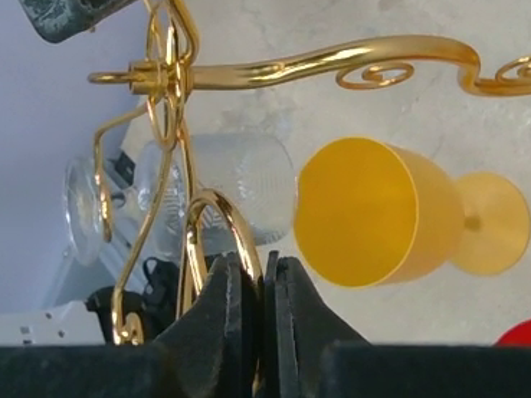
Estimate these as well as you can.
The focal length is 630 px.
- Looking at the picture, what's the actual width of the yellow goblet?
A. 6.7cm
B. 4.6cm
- A. 6.7cm
